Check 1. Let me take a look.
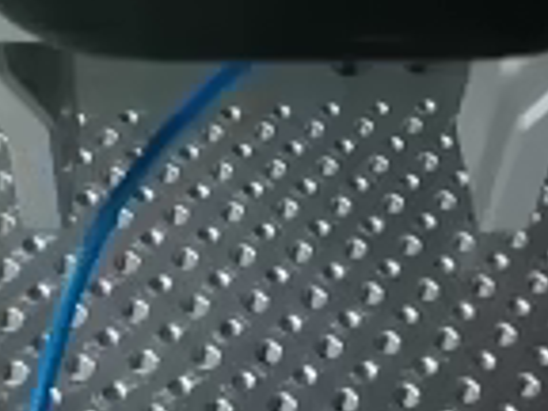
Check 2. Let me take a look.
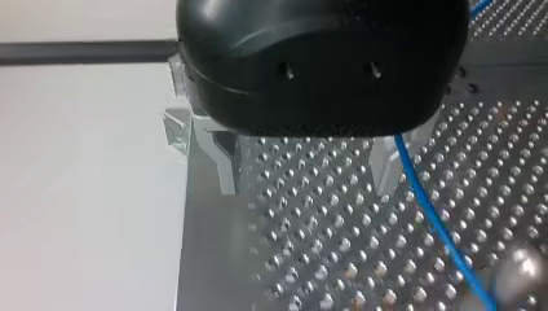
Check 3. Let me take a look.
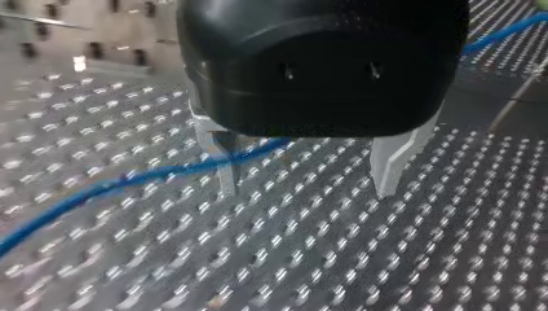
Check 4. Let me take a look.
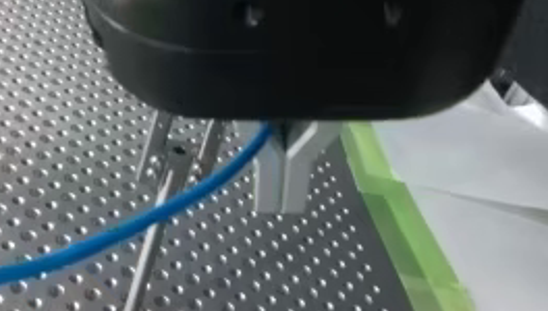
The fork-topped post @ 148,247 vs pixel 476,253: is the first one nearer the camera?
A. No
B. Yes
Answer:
B. Yes
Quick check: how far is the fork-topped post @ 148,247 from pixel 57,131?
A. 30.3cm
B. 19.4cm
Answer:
B. 19.4cm
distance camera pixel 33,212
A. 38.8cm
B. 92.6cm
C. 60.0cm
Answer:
A. 38.8cm
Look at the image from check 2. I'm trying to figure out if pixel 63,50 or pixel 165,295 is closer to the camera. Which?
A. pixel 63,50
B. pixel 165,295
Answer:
B. pixel 165,295
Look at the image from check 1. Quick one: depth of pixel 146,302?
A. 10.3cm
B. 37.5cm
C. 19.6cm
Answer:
B. 37.5cm
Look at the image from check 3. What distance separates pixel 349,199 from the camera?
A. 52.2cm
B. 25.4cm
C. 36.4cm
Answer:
B. 25.4cm
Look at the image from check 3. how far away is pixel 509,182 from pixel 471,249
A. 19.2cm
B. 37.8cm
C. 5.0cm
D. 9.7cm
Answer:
D. 9.7cm
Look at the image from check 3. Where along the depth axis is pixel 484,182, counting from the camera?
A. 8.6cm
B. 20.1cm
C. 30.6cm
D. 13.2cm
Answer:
C. 30.6cm
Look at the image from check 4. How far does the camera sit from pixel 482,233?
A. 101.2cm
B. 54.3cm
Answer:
B. 54.3cm
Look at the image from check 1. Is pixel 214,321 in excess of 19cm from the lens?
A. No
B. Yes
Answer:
B. Yes
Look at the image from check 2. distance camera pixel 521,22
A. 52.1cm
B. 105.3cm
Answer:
A. 52.1cm
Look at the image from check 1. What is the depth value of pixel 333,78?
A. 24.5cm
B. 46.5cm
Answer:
B. 46.5cm
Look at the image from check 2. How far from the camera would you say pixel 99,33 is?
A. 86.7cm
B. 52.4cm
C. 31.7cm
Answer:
B. 52.4cm
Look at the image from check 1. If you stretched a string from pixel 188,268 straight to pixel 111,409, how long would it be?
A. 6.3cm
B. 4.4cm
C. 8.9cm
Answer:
A. 6.3cm
